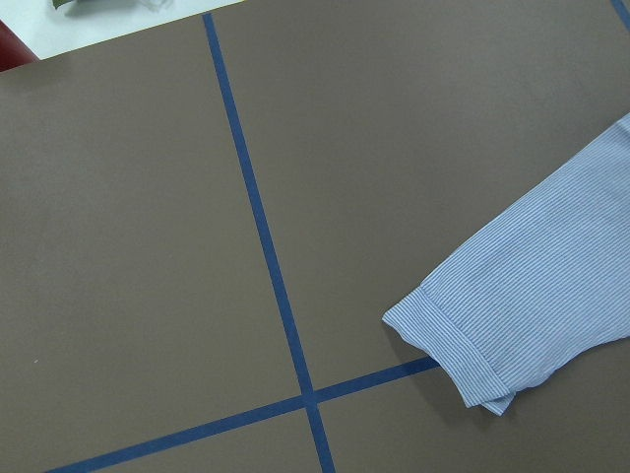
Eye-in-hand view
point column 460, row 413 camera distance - 36.1 cm.
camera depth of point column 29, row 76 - 46.8 cm.
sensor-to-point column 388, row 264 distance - 39.5 cm.
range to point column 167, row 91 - 45.4 cm.
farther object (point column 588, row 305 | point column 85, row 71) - Point column 85, row 71.
